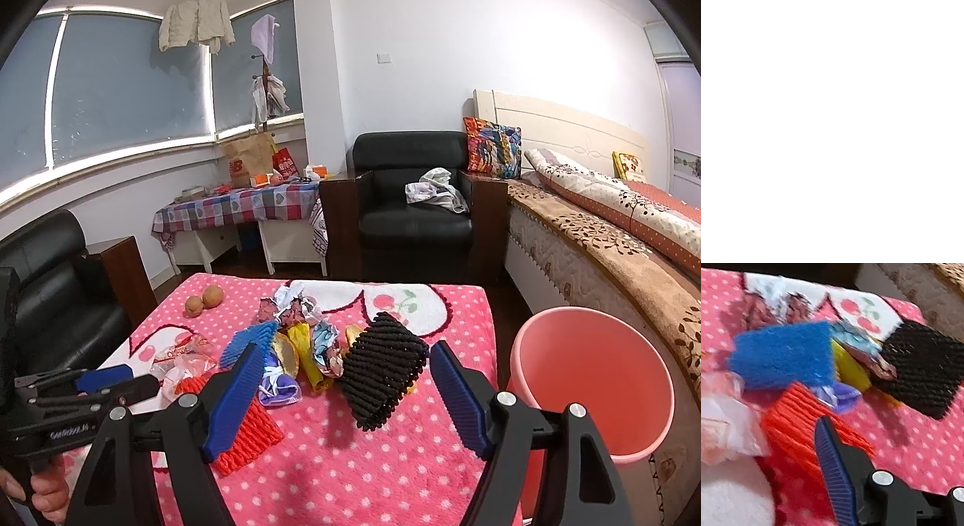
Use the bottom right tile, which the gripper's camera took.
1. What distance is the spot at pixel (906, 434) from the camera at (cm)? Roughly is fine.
Around 27 cm.
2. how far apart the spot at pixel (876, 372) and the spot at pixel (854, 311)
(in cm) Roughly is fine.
Approximately 15 cm.
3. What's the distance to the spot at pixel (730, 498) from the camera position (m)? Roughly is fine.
Depth: 0.17 m.
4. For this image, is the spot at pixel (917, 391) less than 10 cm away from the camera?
nope
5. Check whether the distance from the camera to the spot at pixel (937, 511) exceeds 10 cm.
nope
